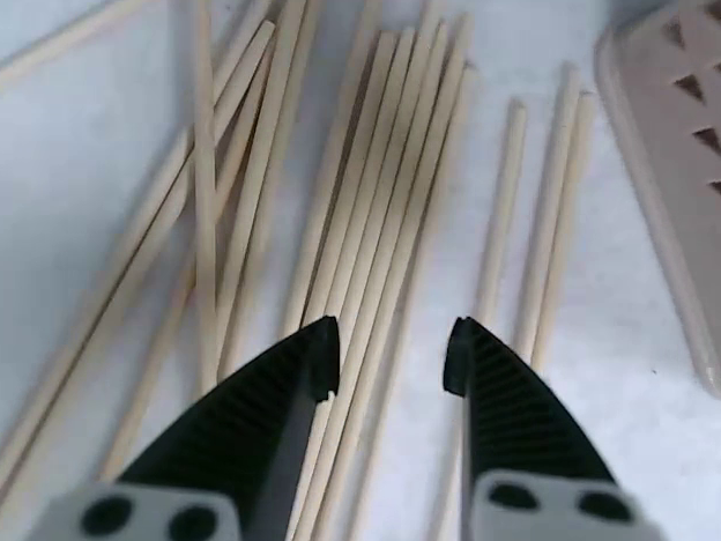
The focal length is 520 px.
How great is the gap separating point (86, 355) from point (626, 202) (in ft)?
0.64

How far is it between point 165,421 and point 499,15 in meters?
0.18

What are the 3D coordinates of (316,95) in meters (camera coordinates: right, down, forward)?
(-0.015, -0.059, 0.176)

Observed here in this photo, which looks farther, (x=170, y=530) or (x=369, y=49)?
(x=369, y=49)

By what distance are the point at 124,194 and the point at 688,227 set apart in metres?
0.18

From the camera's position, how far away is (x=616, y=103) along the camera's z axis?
177 millimetres

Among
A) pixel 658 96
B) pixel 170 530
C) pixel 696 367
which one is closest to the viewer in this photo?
pixel 170 530

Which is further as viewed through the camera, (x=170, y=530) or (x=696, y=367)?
(x=696, y=367)

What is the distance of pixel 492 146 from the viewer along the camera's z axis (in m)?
0.19

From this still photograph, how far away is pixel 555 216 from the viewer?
0.19 m

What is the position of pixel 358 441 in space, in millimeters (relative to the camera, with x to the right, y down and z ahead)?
(-1, 61, 188)

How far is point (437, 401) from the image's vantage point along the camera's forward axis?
0.19 meters

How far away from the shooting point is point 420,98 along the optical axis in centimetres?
18.2

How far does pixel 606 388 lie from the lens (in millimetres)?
200

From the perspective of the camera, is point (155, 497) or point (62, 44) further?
point (62, 44)

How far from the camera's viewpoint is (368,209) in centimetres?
18.0

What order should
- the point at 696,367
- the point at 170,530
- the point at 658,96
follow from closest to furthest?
the point at 170,530
the point at 658,96
the point at 696,367

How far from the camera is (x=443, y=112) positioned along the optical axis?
0.18m

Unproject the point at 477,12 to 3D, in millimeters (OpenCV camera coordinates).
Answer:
(41, -91, 184)

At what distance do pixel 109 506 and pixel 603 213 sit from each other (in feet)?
0.59

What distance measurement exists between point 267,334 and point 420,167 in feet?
0.26

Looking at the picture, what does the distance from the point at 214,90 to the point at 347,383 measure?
4.25 inches

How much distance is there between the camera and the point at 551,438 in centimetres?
9.2
